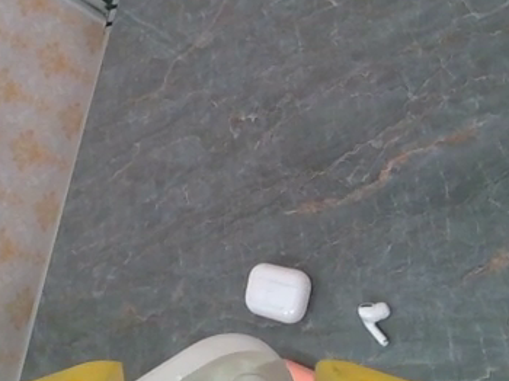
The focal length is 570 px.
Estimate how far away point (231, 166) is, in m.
0.581
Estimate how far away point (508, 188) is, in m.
0.399
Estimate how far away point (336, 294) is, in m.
0.460
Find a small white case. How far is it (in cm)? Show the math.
Location: (277, 291)
Endpoints: (271, 318), (283, 268)
Span in pixels = √((283 - 271)² + (318 - 268)²) = 51 px
Actual span ≈ 4.2 cm
Depth = focal length × actual span / span in pixels = 570 × 4.2 / 51 = 46.9 cm
